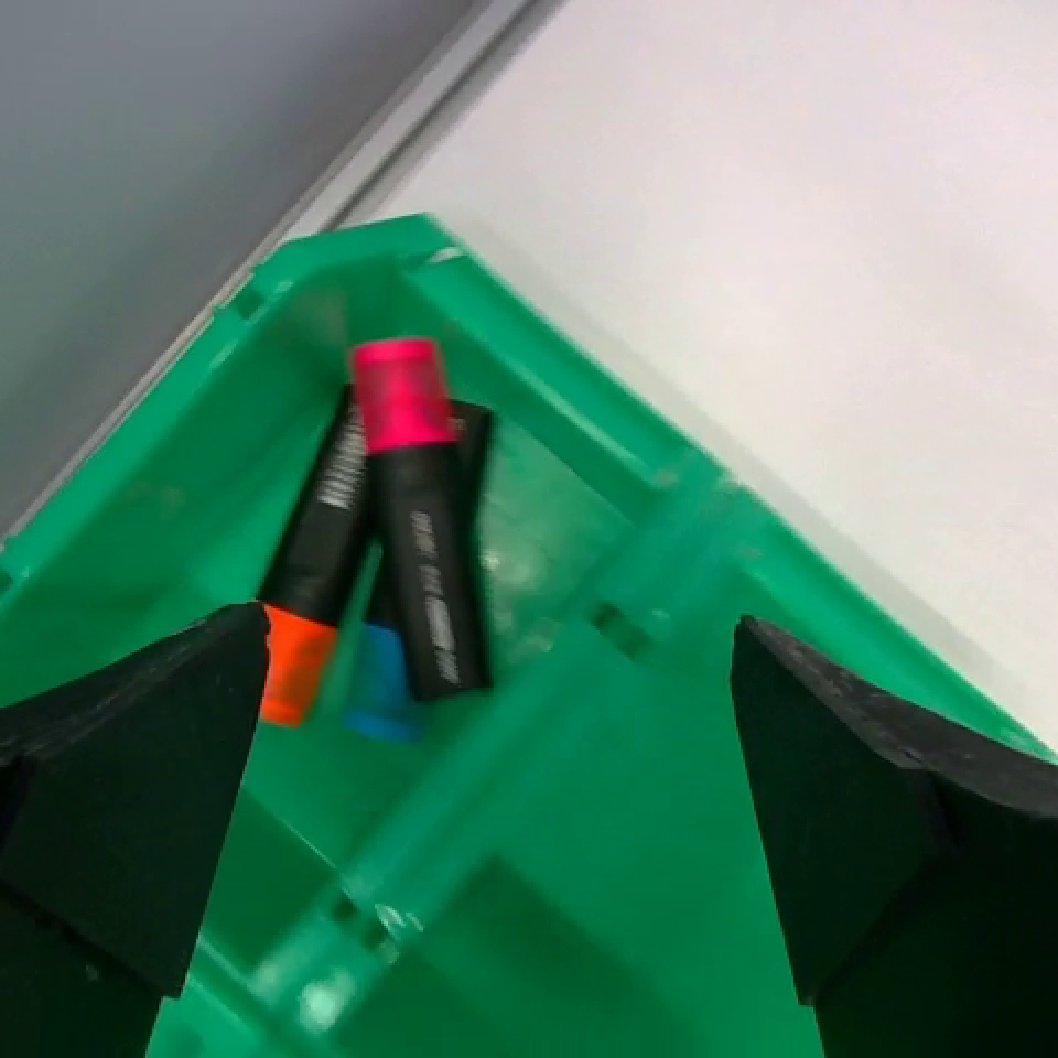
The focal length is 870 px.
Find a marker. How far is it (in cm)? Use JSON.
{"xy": [413, 457], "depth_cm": 24.6}
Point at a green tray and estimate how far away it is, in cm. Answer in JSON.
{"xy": [536, 880], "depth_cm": 26.6}
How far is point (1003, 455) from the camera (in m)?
0.279
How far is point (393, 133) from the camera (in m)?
0.307
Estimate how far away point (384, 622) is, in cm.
25.7
